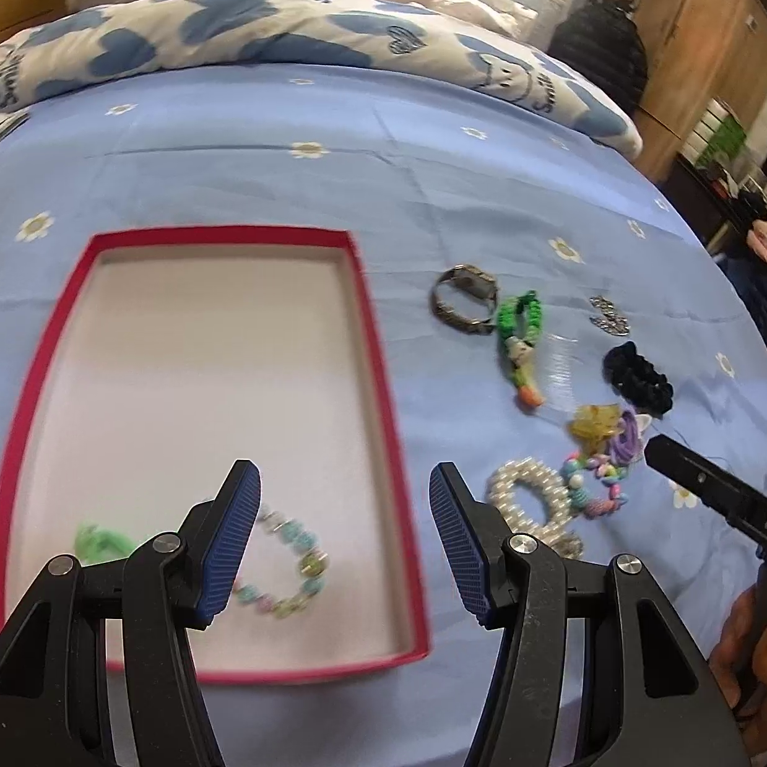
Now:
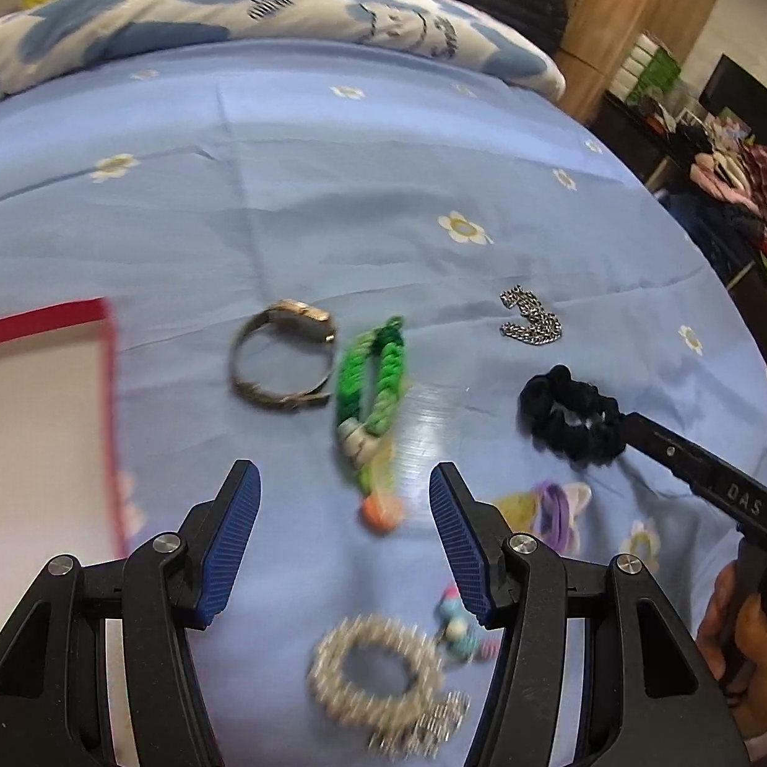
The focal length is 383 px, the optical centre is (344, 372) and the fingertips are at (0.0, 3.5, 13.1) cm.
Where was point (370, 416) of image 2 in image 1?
[524, 337]
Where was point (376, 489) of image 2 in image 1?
[527, 384]
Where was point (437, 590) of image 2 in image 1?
[562, 457]
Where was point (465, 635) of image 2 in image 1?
[582, 486]
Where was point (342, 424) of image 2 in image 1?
[508, 339]
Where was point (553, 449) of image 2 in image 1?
[624, 396]
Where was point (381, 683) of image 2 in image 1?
[531, 514]
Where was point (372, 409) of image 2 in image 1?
[524, 335]
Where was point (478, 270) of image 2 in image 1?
[576, 279]
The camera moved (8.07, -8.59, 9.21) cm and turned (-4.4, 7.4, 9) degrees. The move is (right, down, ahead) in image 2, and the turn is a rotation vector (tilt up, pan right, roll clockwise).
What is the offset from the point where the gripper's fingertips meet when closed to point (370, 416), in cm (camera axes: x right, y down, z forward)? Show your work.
In image 1: (524, 337)
Lens distortion: significant, but it mostly cancels in the depth
Corrected for the turn = (524, 337) rotated by (4.4, -7.4, -9) degrees = (459, 287)
Shift in y = 287 - 416 = -129 px
Pixels from centre = 287 - 372 = -85 px
Depth = (focal length × move down - pixels from centre × move ahead) / shift = (383 × (-8.59) - (-85) × 9.21) / (-129) = (-3289.97 - (-782.85)) / (-129) = -2507.12 / (-129) = 19.4 cm
Right of the camera = (x - centre x) × depth / focal length = (370 - 344) × 19.4 / 383 = 1.3 cm
Down from the camera = (y - centre y) × depth / focal length = (416 - 372) × 19.4 / 383 = 2.2 cm
From the fingertips = (right, down, depth) - fingertips = (1.3, 2.2, 19.4) - (0.0, 3.5, 13.1) = (1.3, -1.3, 6.3) cm
Between the fingers? no
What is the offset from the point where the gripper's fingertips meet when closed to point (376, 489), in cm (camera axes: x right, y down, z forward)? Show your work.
In image 1: (527, 384)
Lens distortion: significant, but it mostly cancels in the depth
Corrected for the turn = (527, 384) rotated by (4.4, -7.4, -9) degrees = (468, 331)
Shift in y = 331 - 489 = -158 px
Pixels from centre = 331 - 372 = -41 px
Depth = (focal length × move down - pixels from centre × move ahead) / shift = (383 × (-8.59) - (-41) × 9.21) / (-158) = (-3289.97 - (-377.61)) / (-158) = -2912.36 / (-158) = 18.4 cm
Right of the camera ≈ 1.6 cm
Down from the camera ≈ 5.8 cm
From the fingertips = (right, down, depth) - fingertips = (1.6, 5.8, 18.4) - (0.0, 3.5, 13.1) = (1.6, 2.3, 5.3) cm
Between the fingers? no
